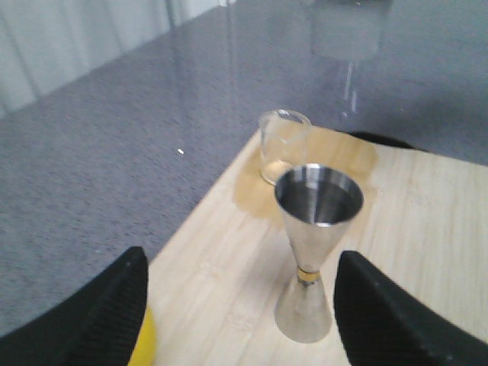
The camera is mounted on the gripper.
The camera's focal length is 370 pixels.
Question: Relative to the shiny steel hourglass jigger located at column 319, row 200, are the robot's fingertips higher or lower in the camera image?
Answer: lower

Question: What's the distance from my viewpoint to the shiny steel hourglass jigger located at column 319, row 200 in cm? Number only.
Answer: 22.3

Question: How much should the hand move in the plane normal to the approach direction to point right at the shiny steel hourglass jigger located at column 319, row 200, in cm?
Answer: right 4.6 and down 2.5

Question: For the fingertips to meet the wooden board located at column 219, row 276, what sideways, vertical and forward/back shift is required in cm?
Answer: left 1.8, down 11.4 and forward 15.2

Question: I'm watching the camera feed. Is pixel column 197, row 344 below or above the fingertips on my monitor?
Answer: below

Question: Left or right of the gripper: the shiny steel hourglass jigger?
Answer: right

